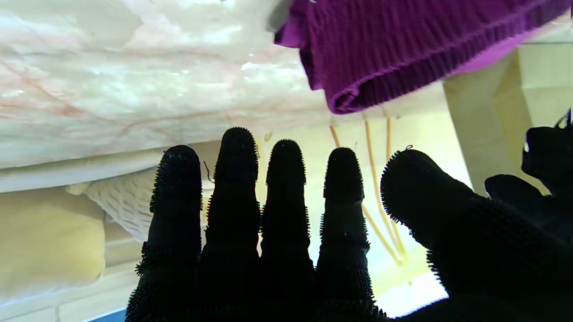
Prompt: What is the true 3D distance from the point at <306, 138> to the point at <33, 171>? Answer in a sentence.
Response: As the crow flies, the point at <306, 138> to the point at <33, 171> is 56.6 cm.

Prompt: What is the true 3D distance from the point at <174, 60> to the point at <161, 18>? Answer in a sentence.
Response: As the crow flies, the point at <174, 60> to the point at <161, 18> is 5.0 cm.

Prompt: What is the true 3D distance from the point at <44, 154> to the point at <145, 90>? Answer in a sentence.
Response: As the crow flies, the point at <44, 154> to the point at <145, 90> is 29.9 cm.

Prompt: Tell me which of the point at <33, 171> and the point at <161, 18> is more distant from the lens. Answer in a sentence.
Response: When the point at <33, 171> and the point at <161, 18> are compared by camera distance, the farther is the point at <33, 171>.

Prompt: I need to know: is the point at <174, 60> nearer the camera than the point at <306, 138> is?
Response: yes

